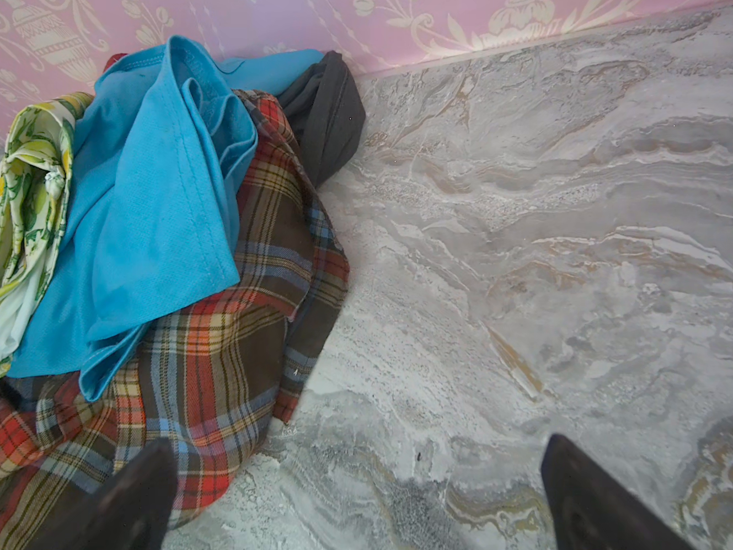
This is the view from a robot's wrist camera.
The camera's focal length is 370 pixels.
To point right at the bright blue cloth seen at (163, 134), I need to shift 11.4 centimeters to the left and 4.2 centimeters up.
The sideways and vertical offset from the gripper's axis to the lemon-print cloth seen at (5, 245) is 26.9 centimeters to the left and 4.3 centimeters down.
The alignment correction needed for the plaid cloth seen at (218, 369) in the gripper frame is 8.6 centimeters to the left and 8.7 centimeters down.
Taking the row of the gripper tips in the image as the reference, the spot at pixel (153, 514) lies below it.
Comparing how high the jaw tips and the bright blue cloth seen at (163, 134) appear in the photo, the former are lower.
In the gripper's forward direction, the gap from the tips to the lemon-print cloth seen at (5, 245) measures 19.9 centimeters.
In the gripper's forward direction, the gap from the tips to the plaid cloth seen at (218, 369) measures 12.0 centimeters.
